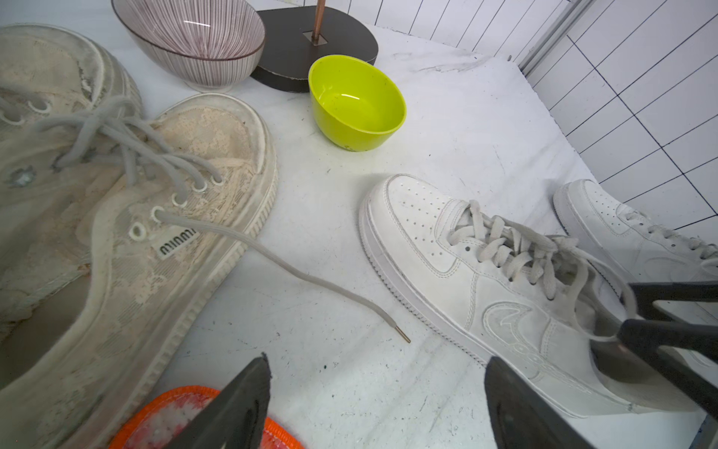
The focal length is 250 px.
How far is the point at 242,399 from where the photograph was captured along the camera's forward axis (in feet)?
0.274

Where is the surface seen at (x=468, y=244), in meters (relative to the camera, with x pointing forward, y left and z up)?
(0.211, -0.083, -0.015)

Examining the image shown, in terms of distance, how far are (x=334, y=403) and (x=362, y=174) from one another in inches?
8.19

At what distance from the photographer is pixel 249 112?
20.7 centimetres

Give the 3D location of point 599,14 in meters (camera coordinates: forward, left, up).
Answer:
(0.554, -0.508, 0.436)

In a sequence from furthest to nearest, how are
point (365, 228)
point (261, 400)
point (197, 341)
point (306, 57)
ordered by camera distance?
1. point (306, 57)
2. point (365, 228)
3. point (197, 341)
4. point (261, 400)

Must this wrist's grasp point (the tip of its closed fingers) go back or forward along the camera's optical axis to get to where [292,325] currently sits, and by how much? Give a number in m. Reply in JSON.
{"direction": "forward", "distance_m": 0.102}

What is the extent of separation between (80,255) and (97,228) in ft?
0.193

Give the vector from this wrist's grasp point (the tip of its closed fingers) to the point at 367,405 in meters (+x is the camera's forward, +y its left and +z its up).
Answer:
(0.098, 0.002, -0.080)

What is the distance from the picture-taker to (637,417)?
0.292m

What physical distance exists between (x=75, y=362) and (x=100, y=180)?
0.100 meters

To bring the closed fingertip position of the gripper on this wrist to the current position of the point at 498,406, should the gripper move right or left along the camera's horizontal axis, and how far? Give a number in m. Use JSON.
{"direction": "right", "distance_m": 0.040}

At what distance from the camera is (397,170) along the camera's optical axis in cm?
31.7

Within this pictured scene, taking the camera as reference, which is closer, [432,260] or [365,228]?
[432,260]

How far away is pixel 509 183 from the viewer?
399 mm

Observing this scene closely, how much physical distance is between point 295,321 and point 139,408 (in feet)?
0.313

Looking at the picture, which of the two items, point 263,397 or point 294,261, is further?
point 294,261

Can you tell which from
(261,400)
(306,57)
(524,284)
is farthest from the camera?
(306,57)

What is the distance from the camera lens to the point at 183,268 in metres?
0.142

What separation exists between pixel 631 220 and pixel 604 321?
9.76 inches

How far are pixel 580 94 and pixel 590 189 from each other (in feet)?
1.210

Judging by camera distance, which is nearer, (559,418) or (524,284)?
(559,418)

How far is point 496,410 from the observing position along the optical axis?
0.261ft

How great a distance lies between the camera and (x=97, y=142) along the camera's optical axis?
125mm

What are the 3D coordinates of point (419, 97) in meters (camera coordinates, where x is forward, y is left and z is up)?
(0.410, -0.082, 0.195)

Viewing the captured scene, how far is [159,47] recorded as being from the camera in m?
0.194

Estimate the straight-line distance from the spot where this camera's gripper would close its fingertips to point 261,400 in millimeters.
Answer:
41
